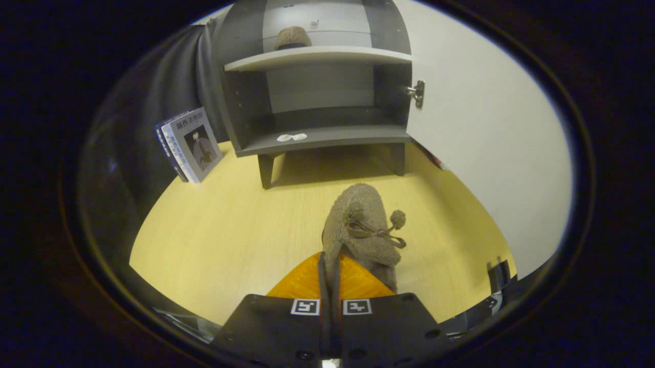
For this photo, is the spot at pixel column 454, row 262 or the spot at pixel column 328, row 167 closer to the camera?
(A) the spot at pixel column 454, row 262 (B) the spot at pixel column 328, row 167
(A)
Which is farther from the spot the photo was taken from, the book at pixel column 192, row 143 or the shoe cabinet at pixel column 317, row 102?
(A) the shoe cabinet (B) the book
(A)
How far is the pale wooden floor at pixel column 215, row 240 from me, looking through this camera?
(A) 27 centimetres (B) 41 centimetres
(A)
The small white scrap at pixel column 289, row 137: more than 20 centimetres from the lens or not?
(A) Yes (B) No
(A)
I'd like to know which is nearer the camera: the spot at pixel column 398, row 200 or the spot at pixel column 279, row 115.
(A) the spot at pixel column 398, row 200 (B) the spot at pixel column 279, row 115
(A)
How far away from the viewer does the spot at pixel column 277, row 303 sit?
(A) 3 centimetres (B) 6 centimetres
(B)
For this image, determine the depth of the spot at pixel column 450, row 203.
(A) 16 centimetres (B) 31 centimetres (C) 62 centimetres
(B)
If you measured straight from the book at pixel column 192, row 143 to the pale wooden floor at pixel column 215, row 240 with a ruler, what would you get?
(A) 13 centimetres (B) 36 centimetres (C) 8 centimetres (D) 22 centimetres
(B)
